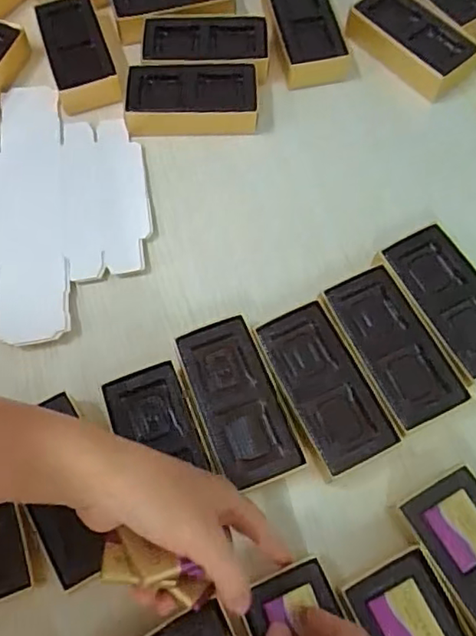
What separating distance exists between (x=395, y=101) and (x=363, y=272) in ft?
0.611

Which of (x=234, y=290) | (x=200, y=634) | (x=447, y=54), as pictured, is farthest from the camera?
(x=447, y=54)

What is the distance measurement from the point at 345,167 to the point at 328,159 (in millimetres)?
16

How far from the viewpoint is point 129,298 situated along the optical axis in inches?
18.28

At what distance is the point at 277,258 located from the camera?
0.481 metres

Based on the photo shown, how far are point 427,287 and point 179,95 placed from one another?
266mm

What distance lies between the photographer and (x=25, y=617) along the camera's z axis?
38.7 cm

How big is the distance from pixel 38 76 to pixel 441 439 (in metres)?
0.459

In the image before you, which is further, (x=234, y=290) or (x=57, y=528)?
(x=234, y=290)

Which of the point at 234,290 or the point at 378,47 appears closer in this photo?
the point at 234,290

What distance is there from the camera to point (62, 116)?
20.59 inches

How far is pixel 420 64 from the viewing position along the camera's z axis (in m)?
0.527

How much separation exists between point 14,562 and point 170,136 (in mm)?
353

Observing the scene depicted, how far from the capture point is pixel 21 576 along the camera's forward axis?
36.6 centimetres

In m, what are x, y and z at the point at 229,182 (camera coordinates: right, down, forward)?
(-0.007, -0.117, 0.505)

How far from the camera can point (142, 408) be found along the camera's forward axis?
0.407 meters

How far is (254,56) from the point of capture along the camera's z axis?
514 millimetres

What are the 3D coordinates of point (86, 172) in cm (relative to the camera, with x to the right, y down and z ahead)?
(-13.2, -12.7, 50.7)

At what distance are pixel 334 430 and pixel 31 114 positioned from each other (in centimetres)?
37.6

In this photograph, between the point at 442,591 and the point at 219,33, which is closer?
the point at 442,591

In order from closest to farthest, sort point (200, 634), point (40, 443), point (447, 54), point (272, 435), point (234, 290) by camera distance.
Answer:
point (40, 443) < point (200, 634) < point (272, 435) < point (234, 290) < point (447, 54)

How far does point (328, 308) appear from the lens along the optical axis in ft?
1.418

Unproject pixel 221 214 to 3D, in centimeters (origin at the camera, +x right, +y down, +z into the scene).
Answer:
(-1.4, -8.7, 49.6)
